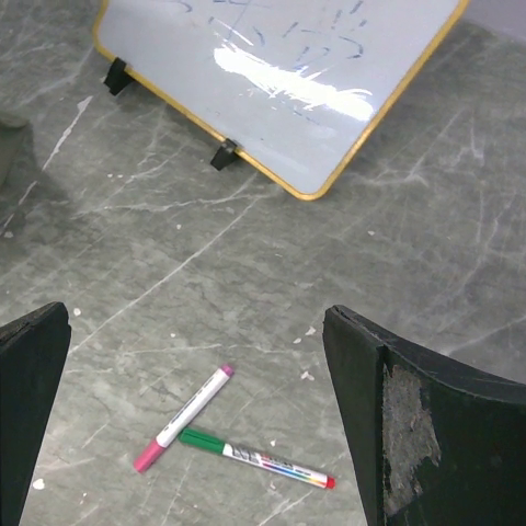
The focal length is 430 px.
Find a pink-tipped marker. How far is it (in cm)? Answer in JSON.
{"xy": [197, 402], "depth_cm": 39.1}
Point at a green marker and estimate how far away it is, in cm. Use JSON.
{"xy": [190, 437], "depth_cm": 38.4}
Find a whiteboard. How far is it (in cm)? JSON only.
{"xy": [293, 79], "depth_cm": 38.9}
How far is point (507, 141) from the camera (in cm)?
43.9
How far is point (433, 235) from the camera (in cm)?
42.2
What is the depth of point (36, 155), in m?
0.46
